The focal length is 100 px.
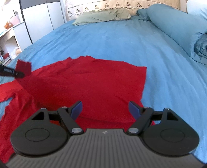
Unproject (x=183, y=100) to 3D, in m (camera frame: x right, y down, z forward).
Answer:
(0.165, 0.039, 0.151)

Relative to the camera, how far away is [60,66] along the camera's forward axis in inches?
11.78

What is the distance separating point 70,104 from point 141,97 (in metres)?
0.138

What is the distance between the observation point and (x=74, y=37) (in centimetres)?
52.7

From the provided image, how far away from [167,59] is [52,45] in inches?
23.38

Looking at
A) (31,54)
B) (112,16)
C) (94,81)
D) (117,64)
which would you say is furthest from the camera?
(112,16)

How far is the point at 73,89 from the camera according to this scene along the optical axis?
0.624 feet

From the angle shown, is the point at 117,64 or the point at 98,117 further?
the point at 117,64

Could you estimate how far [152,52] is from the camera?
0.294m

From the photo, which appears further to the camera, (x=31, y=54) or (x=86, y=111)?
(x=31, y=54)

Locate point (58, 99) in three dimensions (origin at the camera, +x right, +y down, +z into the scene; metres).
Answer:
(-0.092, 0.036, 0.173)

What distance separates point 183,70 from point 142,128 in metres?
0.264

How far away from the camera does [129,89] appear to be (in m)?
0.189

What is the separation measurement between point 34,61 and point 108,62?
386mm

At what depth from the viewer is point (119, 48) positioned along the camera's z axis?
341 mm

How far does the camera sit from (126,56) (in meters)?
0.298

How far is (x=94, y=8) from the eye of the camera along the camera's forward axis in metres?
1.087
